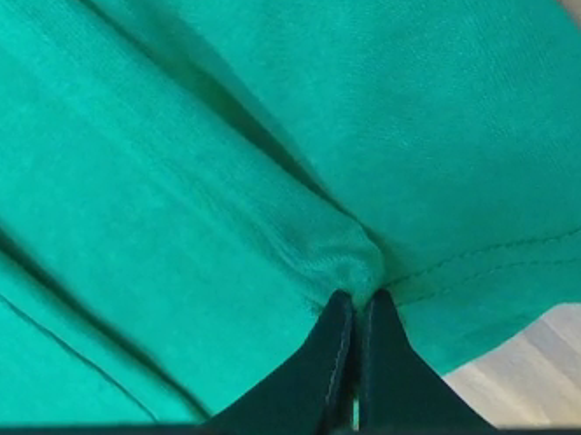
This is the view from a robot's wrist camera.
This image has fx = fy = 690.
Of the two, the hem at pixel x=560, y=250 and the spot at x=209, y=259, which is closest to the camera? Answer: The hem at pixel x=560, y=250.
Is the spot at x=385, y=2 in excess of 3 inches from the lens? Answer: Yep.
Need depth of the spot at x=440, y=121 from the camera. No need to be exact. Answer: 0.13 metres.
